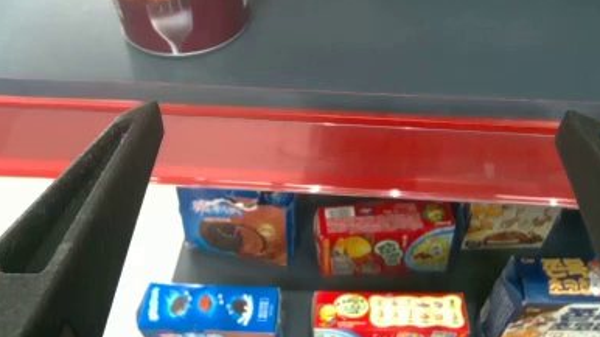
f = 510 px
Q: Which is further off, the spot at pixel 524,188 or the spot at pixel 235,300?
a: the spot at pixel 524,188
b: the spot at pixel 235,300
A: b: the spot at pixel 235,300
Q: Estimate the distance from the camera to the spot at pixel 445,263.
a: 518 millimeters
b: 175 millimeters
c: 102 millimeters
d: 301 millimeters
A: a: 518 millimeters
Q: Give an estimate of the distance between the spot at pixel 524,188 and the spot at pixel 445,263.
a: 126 millimeters
b: 316 millimeters
c: 199 millimeters
d: 79 millimeters
A: b: 316 millimeters
Q: Estimate the camera's range to the spot at pixel 482,235.
a: 1146 millimeters
b: 527 millimeters
A: b: 527 millimeters
Q: i need the depth for the spot at pixel 334,229
a: 485 millimeters
b: 112 millimeters
c: 234 millimeters
d: 1009 millimeters
A: a: 485 millimeters
